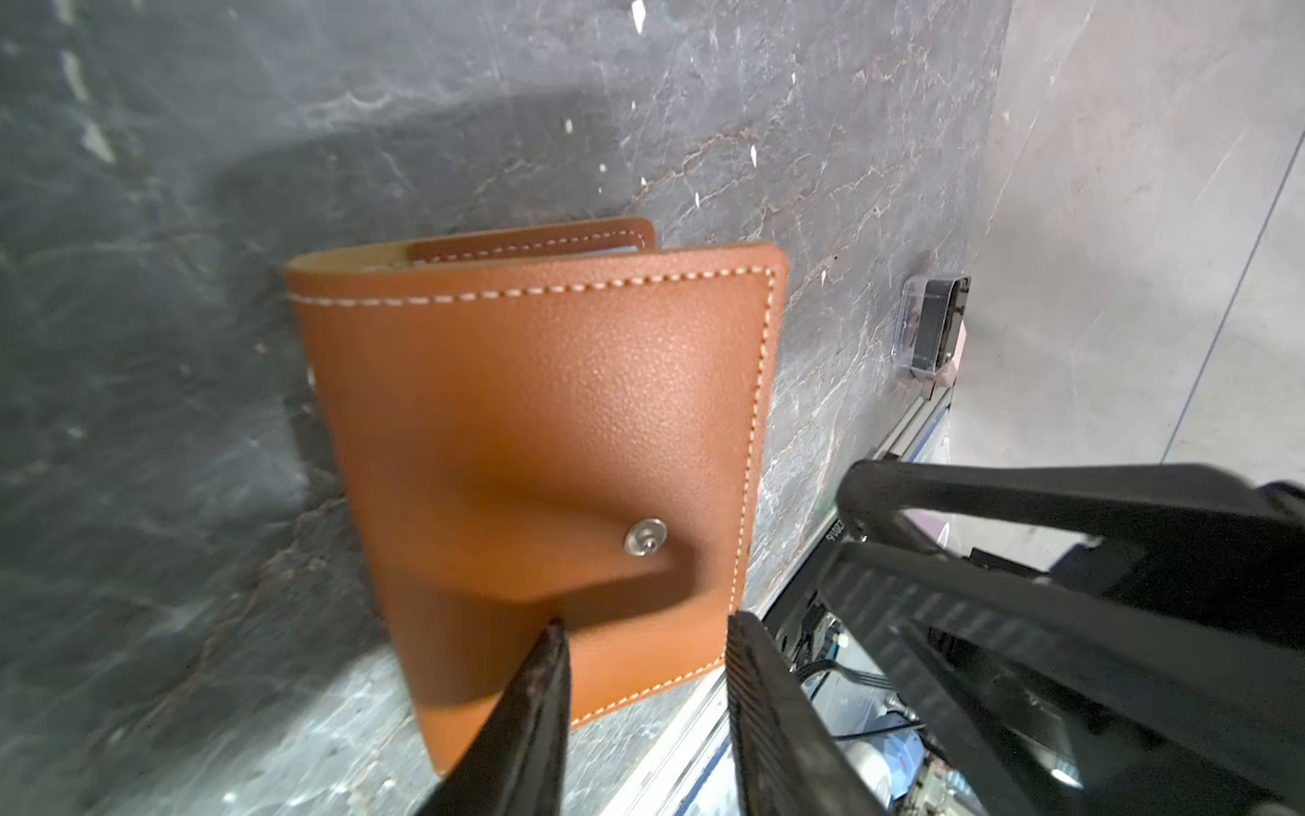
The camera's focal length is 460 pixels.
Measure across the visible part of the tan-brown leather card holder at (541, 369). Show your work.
True span ≈ 7.5 cm
Edges: (354, 518), (769, 395)
Span in pixels = √((769 - 354)² + (518 - 395)²) = 433 px
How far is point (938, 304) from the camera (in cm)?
29.3
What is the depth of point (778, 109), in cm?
15.7
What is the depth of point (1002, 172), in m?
0.428
